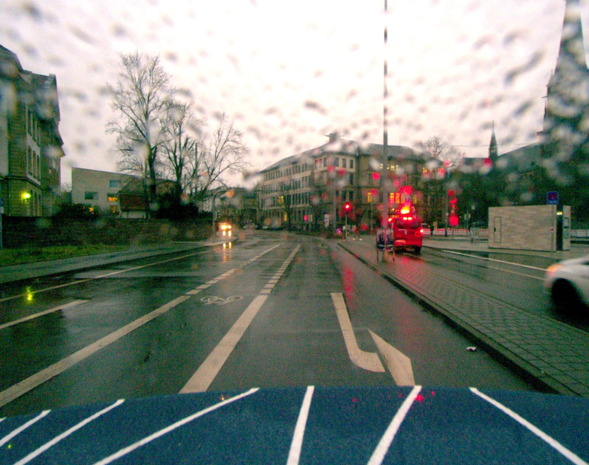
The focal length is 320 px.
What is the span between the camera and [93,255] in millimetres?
17835

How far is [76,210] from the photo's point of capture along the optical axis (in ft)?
84.4

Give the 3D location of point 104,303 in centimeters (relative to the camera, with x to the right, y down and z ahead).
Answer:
(-437, 164, 765)

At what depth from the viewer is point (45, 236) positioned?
2430 centimetres

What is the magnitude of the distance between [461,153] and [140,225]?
6070 cm

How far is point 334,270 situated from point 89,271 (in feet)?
31.9

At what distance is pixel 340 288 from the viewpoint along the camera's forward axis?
8368mm

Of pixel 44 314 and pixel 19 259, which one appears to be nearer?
pixel 44 314

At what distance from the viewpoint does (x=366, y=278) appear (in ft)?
32.1

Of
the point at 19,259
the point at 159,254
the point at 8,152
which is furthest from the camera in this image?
the point at 8,152

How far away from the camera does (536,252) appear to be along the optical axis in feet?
59.4

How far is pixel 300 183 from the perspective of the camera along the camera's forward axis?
7954 cm

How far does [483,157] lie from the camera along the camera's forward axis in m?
67.5

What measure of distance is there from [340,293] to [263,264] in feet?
23.6

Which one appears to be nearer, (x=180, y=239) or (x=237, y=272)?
(x=237, y=272)

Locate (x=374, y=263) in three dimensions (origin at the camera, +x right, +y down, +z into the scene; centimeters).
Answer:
(320, 121, 1229)

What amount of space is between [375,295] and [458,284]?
9.05 ft

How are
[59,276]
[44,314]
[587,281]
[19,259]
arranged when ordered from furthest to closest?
[19,259] > [59,276] > [44,314] > [587,281]

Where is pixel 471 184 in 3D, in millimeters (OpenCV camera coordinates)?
(39863, -10811, 68522)

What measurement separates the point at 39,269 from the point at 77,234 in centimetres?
1463

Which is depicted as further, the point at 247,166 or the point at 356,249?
the point at 247,166

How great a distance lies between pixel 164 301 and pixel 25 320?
2449 millimetres

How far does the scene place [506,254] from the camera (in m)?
17.0
